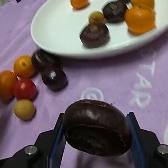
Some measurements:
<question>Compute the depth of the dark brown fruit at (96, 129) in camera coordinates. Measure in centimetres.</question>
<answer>8.8 centimetres, roughly.</answer>
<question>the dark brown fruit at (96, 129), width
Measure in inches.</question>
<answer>Approximately 1.5 inches.</answer>
